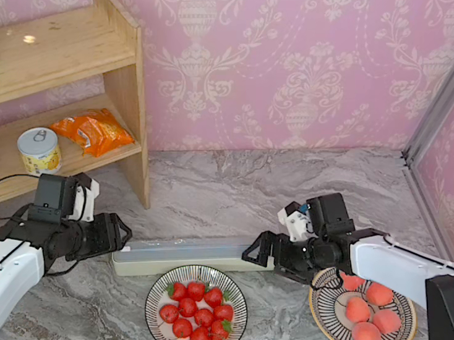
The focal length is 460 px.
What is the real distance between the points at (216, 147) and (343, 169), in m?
0.338
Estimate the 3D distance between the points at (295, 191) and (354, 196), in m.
0.144
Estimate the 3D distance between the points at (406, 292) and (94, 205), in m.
0.493
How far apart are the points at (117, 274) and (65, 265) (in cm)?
12.2
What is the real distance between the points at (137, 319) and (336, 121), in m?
0.710
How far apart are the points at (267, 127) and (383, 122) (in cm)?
30.0
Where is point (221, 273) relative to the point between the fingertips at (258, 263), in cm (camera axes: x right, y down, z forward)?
-7.6, 2.3, 0.7
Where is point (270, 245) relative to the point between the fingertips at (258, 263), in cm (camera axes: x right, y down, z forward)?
0.5, -4.5, -8.6
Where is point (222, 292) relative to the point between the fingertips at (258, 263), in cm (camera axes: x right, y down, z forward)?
-7.6, 6.0, -0.7
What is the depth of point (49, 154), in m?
0.862
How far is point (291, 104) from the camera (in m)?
1.142
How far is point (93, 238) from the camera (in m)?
0.764
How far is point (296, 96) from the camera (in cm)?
111.9
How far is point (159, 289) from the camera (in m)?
0.944
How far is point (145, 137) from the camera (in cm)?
93.3
